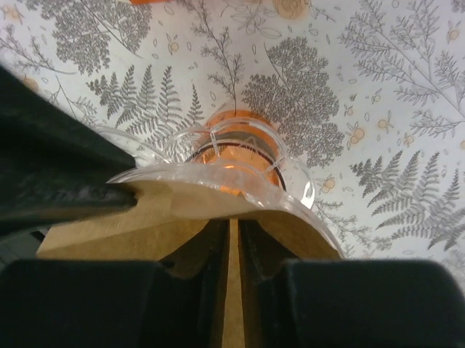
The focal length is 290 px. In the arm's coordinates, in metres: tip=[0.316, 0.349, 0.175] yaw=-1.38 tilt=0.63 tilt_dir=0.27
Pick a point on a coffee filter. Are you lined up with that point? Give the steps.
Coffee filter: at (182, 221)
Where the gripper would land if it went straight down: (242, 159)
Gap right in the picture: about -0.016 m
Gap up in the picture: about 0.013 m (measured parallel to the ground, though from here the point appears below the landing spot)
Picture right, in the arm's axes = (cos(yaw), sin(yaw)) = (cos(-1.38), sin(-1.38)) = (0.190, -0.982)
Picture up, in the arm's axes = (-sin(yaw), cos(yaw)) = (0.982, 0.190)
Move = gap right * picture right + gap up * picture up = -0.016 * (0.190, -0.982) + 0.013 * (0.982, 0.190) = (0.010, 0.018) m
Goal = tip + move = (0.316, 0.349) + (0.010, 0.018) = (0.326, 0.367) m
Distance to move = sqrt(0.010^2 + 0.018^2) = 0.021 m
Lined up (within 0.02 m)? 0.021 >= 0.02, so no
